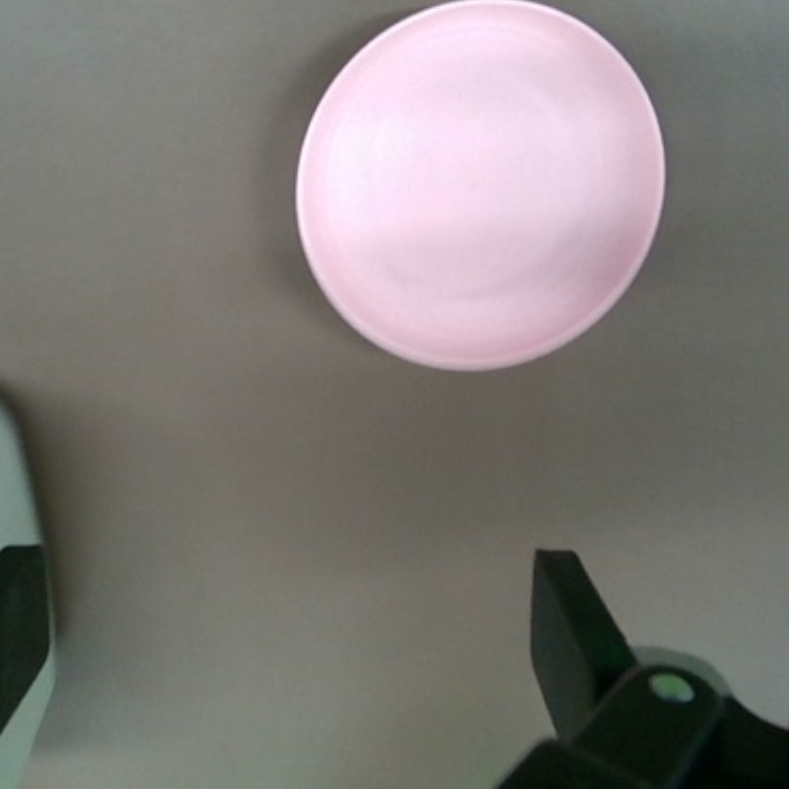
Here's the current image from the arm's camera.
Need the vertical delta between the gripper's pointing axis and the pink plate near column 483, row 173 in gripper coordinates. 10.0 centimeters up.
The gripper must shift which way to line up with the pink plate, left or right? Right.
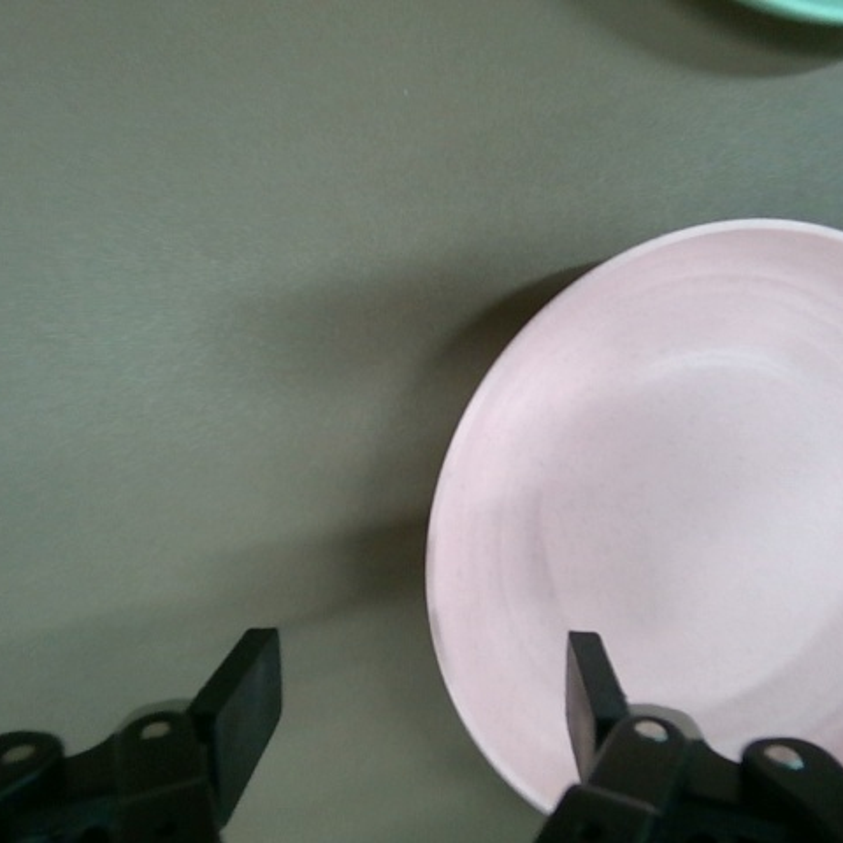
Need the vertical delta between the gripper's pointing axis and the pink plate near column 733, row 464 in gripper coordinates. 4.4 centimeters up.
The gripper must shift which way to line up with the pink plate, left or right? Right.
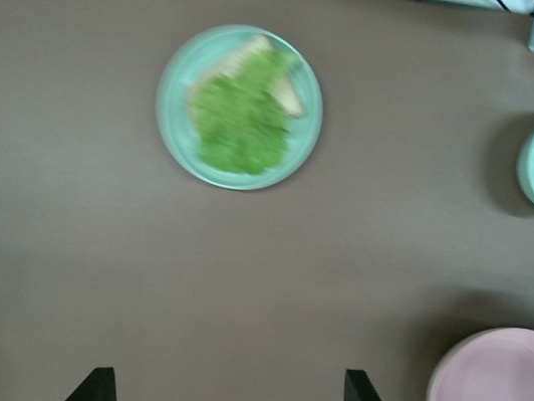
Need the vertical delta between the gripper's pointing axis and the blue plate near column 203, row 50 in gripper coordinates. 27.7 centimeters up.
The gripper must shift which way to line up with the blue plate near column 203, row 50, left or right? Left.
